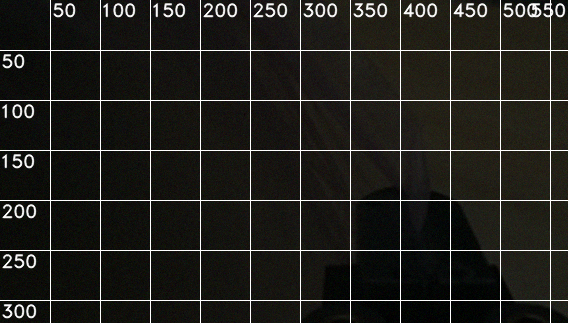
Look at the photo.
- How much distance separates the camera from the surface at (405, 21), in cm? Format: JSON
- {"answer_cm": 37}
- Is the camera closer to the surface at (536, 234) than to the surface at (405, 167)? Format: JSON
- {"answer": false}
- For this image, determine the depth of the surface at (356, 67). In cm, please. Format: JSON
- {"answer_cm": 14}
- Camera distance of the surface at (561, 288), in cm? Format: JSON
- {"answer_cm": 21}
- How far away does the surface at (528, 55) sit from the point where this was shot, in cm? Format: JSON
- {"answer_cm": 32}
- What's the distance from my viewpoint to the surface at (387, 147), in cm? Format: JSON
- {"answer_cm": 13}
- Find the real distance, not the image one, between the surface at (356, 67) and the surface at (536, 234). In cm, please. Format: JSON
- {"answer_cm": 14}
